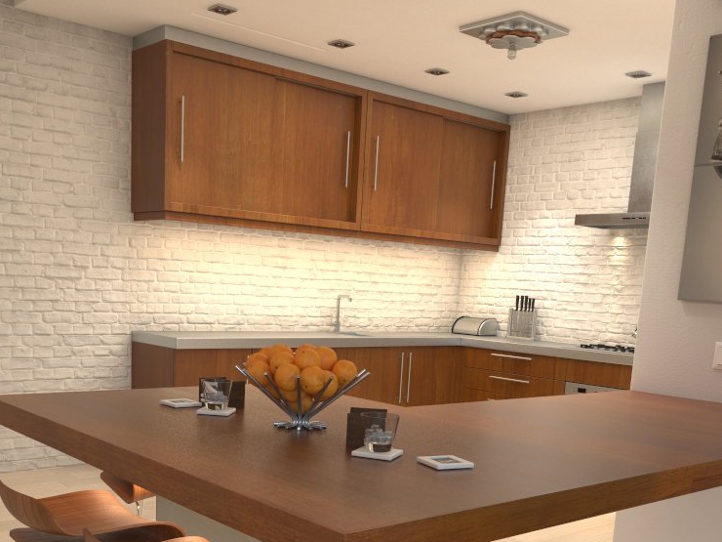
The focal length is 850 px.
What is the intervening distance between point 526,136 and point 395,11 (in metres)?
2.82

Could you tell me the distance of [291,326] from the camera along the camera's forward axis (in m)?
6.82

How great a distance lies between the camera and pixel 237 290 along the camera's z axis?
6475 millimetres

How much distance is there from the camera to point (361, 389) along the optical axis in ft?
21.4

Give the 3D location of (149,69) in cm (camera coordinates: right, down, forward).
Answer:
(-134, -124, 573)

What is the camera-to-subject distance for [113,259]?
5814 mm

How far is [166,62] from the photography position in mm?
5576

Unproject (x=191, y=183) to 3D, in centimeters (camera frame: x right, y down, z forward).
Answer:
(-110, -55, 573)

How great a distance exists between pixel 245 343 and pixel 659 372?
117 inches

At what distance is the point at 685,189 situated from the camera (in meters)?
3.61

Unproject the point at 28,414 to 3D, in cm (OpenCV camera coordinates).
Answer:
(-91, 39, 229)

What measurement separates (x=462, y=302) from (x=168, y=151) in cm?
345

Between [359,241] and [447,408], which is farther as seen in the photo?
[359,241]

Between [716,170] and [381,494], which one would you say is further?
[716,170]

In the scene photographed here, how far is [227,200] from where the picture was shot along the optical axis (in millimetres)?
5915

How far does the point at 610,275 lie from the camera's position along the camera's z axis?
6939 millimetres

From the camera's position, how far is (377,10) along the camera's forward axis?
514cm

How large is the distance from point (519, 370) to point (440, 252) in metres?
1.58

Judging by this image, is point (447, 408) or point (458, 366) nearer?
point (447, 408)

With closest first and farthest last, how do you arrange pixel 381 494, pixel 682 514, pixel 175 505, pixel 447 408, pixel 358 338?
pixel 381 494, pixel 175 505, pixel 447 408, pixel 682 514, pixel 358 338

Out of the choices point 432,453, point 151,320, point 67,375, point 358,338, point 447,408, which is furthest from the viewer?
point 358,338

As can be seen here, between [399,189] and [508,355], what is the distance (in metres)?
1.57

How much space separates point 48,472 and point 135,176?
204cm
